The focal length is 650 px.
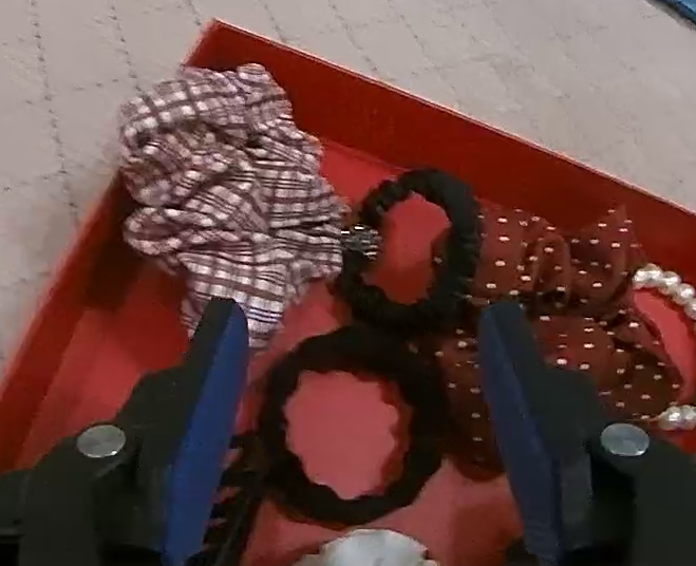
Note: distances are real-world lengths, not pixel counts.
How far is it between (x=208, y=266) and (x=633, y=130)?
0.807 ft

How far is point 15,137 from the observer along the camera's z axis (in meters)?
0.20

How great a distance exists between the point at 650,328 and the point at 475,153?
0.289 ft

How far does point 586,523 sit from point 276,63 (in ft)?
0.60

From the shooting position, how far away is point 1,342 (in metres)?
0.17

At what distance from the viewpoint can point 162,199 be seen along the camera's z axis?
158 millimetres

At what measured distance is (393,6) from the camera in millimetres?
297

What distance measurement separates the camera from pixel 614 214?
21.0 cm

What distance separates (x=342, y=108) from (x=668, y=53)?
26.2 centimetres

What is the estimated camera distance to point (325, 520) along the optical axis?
16.7cm

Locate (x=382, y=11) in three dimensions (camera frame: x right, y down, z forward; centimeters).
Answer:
(1.7, -13.0, 29.3)

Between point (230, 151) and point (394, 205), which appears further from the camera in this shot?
point (394, 205)

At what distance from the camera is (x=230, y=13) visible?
0.854ft

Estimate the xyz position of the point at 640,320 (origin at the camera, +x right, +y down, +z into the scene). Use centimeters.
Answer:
(9.4, 1.5, 19.6)

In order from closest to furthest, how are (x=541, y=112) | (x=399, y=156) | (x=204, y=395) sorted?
1. (x=204, y=395)
2. (x=399, y=156)
3. (x=541, y=112)

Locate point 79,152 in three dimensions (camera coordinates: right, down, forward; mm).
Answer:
(-92, -41, 205)

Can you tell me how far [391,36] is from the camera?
0.28m

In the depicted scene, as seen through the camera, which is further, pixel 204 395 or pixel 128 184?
pixel 128 184

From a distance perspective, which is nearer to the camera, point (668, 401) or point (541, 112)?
point (668, 401)

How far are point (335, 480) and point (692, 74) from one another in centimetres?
34.0

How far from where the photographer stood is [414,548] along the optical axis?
6.00 inches

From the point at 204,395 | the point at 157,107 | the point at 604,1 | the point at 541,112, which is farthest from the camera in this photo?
the point at 604,1

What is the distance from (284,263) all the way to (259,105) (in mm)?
56
